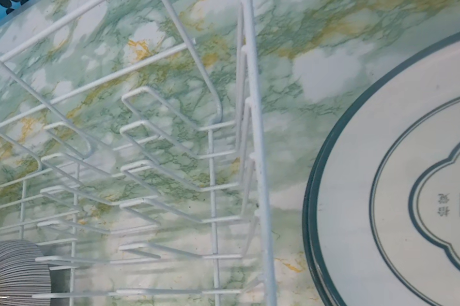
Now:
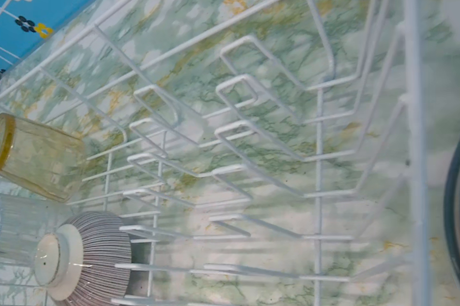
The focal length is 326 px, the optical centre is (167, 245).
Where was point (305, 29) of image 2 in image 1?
[197, 76]
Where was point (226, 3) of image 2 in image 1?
[130, 45]
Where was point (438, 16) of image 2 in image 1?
[292, 76]
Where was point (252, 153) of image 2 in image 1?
[160, 182]
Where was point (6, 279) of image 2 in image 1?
out of view
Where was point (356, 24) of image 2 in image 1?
[235, 76]
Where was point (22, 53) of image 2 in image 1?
out of view
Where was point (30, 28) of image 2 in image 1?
out of view
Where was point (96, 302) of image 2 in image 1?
out of view
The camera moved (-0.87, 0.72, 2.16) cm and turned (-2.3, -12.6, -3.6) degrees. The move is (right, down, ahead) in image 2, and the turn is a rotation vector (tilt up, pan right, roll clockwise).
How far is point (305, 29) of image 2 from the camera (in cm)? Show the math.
In image 1: (197, 76)
Lens distortion: small, but non-square pixels can throw off triangulation
Depth by eye ≈ 26.0 cm
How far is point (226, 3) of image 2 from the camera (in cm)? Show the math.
In image 1: (130, 45)
Lens distortion: small, but non-square pixels can throw off triangulation
Depth by eye ≈ 31.9 cm
